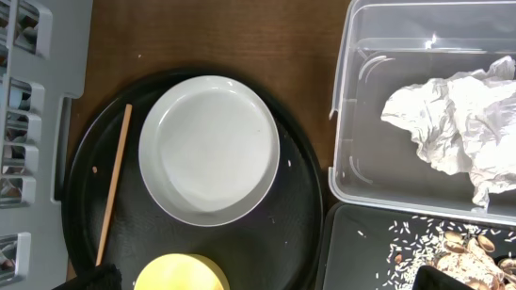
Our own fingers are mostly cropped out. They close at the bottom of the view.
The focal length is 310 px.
Query: How far apart are the jaw tips and the white tissue wad located at (484, 119)? Use metres. Roughly is fine.
Result: 0.31
Query: Suppose you drive the end effector forward by 0.094 meters. Would you still come up short of the yellow bowl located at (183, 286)?
Result: yes
Query: Is the target, the yellow bowl, left or right of where the fingers are?
Result: left
Query: In the wrist-mounted camera's picture, how far above or below the tool's aim does the yellow bowl appear? Use metres. Roughly is fine. Positive means down.
Result: 0.23
